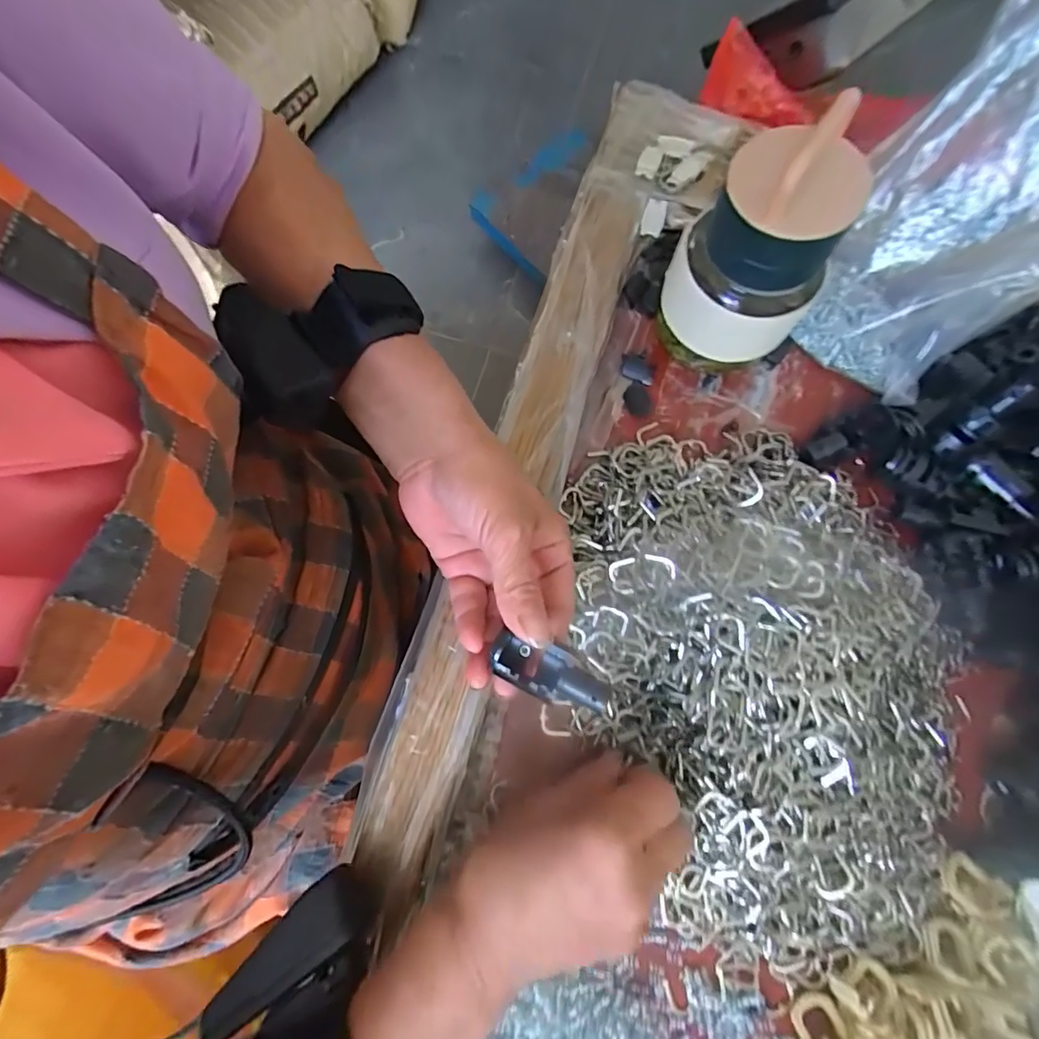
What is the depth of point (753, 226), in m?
0.225
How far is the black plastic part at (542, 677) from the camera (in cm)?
21.7
